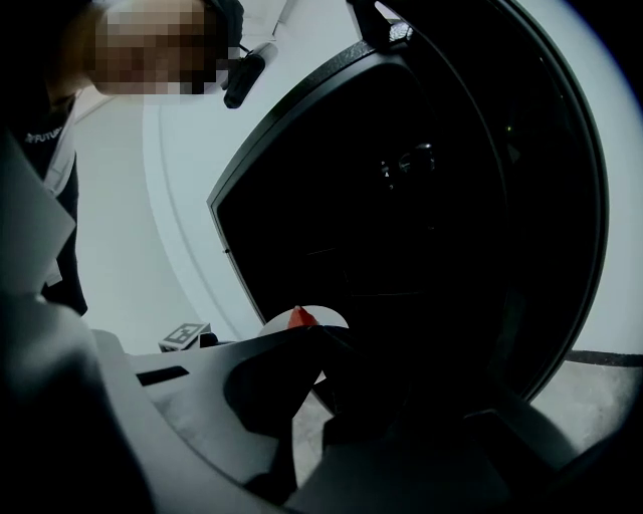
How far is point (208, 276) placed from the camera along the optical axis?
0.57 meters

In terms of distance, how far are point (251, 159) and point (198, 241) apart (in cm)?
59.6

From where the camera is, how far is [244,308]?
0.64 metres

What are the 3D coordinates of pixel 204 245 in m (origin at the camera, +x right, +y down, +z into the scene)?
(-0.504, -0.037, 0.558)

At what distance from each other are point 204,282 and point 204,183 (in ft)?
1.45

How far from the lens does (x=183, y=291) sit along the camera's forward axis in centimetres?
51.5

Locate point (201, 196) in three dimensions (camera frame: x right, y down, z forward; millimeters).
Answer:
(-526, -254, 539)

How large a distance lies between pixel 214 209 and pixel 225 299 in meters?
0.51

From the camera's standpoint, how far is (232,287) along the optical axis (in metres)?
0.62

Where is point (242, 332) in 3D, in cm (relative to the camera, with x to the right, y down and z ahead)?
(-37.7, 37.7, 63.1)

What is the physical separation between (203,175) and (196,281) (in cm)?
47.4

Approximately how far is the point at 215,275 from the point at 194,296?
13.9 centimetres

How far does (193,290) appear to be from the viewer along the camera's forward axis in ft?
1.76

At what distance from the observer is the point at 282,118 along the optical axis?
0.370 feet

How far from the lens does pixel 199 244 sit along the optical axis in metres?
0.55

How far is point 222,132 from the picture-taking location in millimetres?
544

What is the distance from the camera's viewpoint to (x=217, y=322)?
581 millimetres
